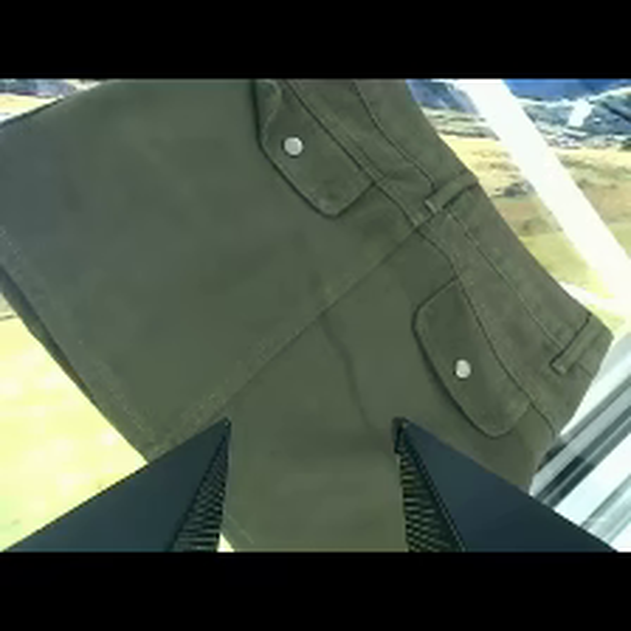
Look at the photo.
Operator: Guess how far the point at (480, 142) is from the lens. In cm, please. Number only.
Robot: 54.2
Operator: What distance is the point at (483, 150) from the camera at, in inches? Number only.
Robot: 21.3
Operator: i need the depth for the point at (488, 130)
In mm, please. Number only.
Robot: 545
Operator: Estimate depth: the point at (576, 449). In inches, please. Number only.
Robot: 20.7
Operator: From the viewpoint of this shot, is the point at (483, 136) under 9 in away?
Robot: Nope
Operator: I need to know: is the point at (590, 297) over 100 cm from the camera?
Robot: Nope
